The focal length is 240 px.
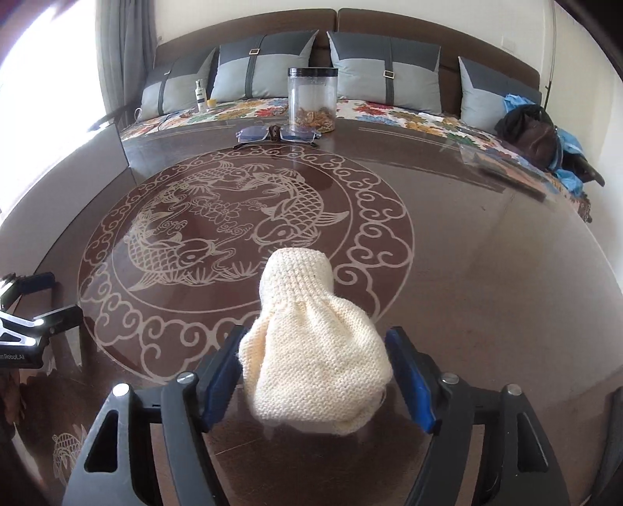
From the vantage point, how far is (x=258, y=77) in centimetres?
89.4

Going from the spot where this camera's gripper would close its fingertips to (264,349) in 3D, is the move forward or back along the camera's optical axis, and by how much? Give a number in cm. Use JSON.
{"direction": "back", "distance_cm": 5.4}

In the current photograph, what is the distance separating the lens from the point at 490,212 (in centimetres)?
18.1

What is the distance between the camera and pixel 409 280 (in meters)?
0.126

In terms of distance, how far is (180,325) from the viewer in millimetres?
104

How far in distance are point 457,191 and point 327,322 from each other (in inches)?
8.17

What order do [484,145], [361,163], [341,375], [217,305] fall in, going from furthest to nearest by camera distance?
[484,145] → [361,163] → [217,305] → [341,375]

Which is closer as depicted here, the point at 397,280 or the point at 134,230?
the point at 397,280

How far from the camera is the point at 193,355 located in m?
0.094

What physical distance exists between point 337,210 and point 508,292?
0.134 m

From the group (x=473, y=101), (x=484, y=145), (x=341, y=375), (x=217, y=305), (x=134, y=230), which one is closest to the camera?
(x=341, y=375)

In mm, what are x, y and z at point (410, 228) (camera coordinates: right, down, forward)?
(66, -27, 156)

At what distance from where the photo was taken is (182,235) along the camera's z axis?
0.490 feet

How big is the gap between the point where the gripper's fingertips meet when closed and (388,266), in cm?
5.5

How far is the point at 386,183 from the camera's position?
0.200m

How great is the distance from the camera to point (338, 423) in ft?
0.201

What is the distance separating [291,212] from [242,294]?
0.242 feet

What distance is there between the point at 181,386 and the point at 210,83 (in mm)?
1617

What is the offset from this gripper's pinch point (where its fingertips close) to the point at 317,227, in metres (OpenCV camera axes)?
(0.000, -0.062, 0.026)

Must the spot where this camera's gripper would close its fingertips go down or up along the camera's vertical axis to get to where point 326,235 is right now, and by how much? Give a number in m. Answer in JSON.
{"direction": "up", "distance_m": 0.057}

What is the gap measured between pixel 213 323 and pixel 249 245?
0.180 ft

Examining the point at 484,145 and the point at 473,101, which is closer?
the point at 484,145

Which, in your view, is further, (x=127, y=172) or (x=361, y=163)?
(x=127, y=172)

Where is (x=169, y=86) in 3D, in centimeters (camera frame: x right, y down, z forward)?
(-89.4, -110.8, 94.8)

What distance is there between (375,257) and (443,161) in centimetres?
22.1

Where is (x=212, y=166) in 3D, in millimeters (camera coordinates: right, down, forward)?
(-110, -108, 223)

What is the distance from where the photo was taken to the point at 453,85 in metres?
0.840
